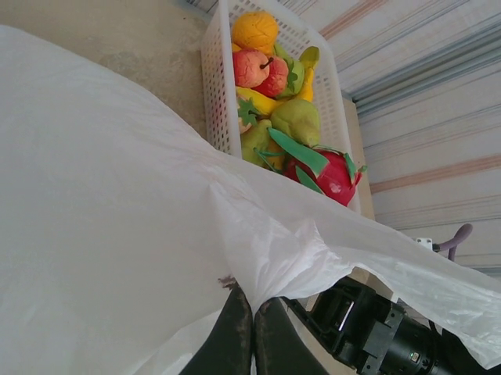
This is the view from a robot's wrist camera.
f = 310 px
I'm wondering whether the green pear @ [296, 117] is less wide than 36 mm.
Answer:
Nope.
Determine whether the apple @ [251, 62] or the white basket is closer to the camera.
Answer:
apple
What distance is the green pear @ [296, 117] from the camera at? Report lengths in millimeters. Just the number.
Answer:
423
How far do you reckon the plastic bag @ [127, 216] is from the green pear @ [296, 117]? Report lengths in millimeters. Just the number.
Answer:
265
